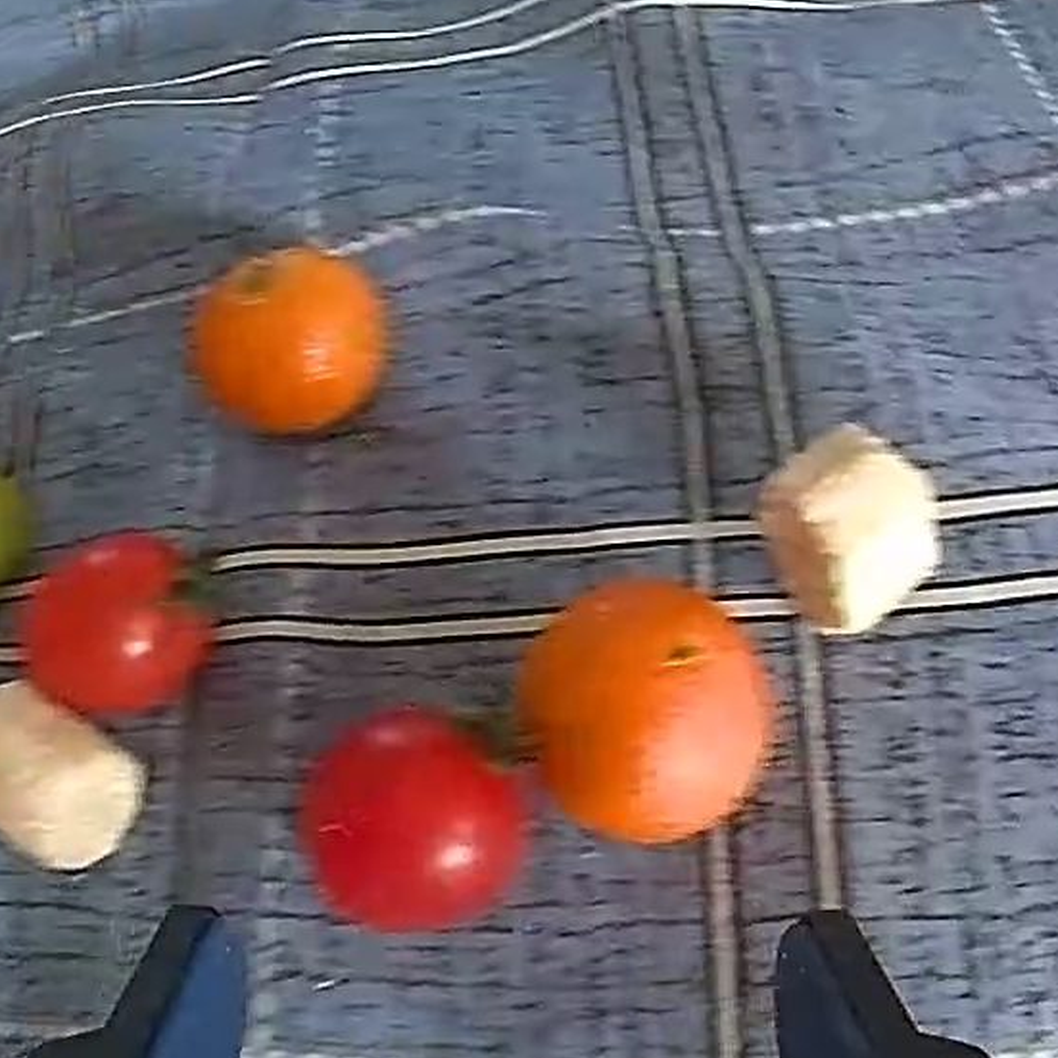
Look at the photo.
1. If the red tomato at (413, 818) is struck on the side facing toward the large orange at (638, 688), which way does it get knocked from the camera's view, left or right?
left
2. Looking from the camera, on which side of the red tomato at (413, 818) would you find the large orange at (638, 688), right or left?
right
